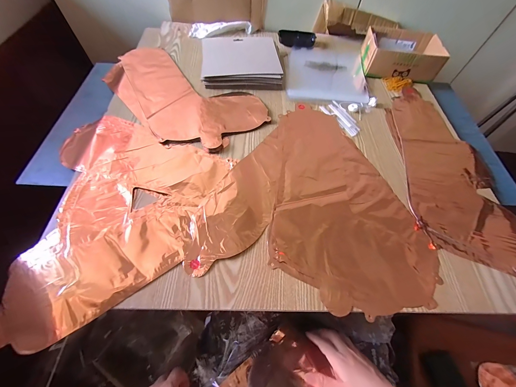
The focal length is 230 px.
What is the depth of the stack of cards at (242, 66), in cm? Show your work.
Edges: (201, 65), (282, 66)
True span ≈ 21.1 cm
Span in the image = √((282 - 201)² + (66 - 65)²) = 81 px
Distance = focal length × true span / span in the image = 230 × 21.1 / 81 = 59.9 cm
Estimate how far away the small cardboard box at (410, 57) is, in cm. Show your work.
Edges: (360, 49), (449, 58)
True span ≈ 24.0 cm
Span in the image = √((449 - 360)² + (58 - 49)²) = 89 px
Distance = focal length × true span / span in the image = 230 × 24.0 / 89 = 62.0 cm
